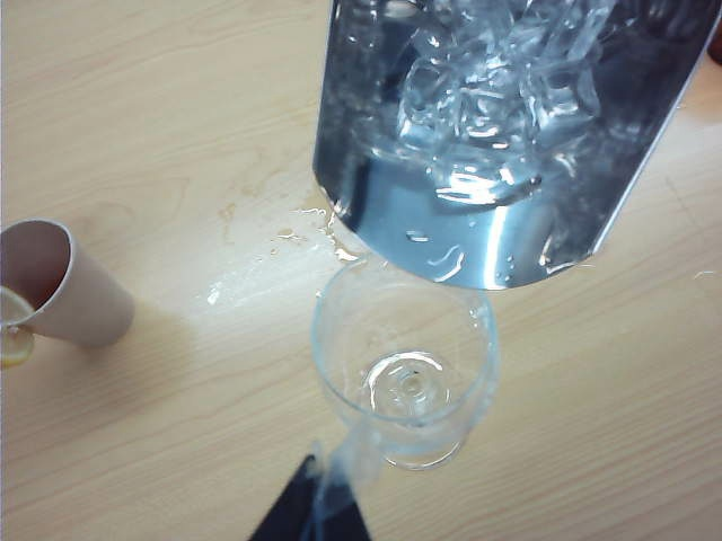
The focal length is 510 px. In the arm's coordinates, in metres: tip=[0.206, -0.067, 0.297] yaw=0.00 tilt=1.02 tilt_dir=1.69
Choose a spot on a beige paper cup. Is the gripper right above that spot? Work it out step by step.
Beige paper cup: pixel (81, 307)
Going straight down, the gripper lands at: (425, 532)
Error right in the picture ~ -0.223 m
Error up in the picture ~ 0.130 m
Picture right, in the arm's axes = (cos(yaw), sin(yaw)) = (cos(0.00), sin(0.00)) = (1.000, 0.000)
Picture up, in the arm's axes = (-sin(yaw), cos(yaw)) = (0.000, 1.000)
Move = error right * picture right + error up * picture up = -0.223 * (1.000, 0.000) + 0.130 * (0.000, 1.000) = (-0.223, 0.130) m
Target = tip + move = (0.206, -0.067) + (-0.223, 0.130) = (-0.017, 0.063) m
Distance to move = sqrt((-0.223)**2 + 0.130**2) = 0.258 m
Lined up (within 0.02 m)? 0.258 >= 0.02, so no
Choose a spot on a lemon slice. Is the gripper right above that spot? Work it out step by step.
Lemon slice: pixel (16, 340)
Going straight down, the gripper lands at: (425, 532)
Error right in the picture ~ -0.243 m
Error up in the picture ~ 0.098 m
Picture right, in the arm's axes = (cos(yaw), sin(yaw)) = (cos(0.00), sin(0.00)) = (1.000, 0.000)
Picture up, in the arm's axes = (-sin(yaw), cos(yaw)) = (0.000, 1.000)
Move = error right * picture right + error up * picture up = -0.243 * (1.000, 0.000) + 0.098 * (0.000, 1.000) = (-0.243, 0.098) m
Target = tip + move = (0.206, -0.067) + (-0.243, 0.098) = (-0.037, 0.031) m
Distance to move = sqrt((-0.243)**2 + 0.098**2) = 0.262 m
Lined up (within 0.02 m)? 0.262 >= 0.02, so no
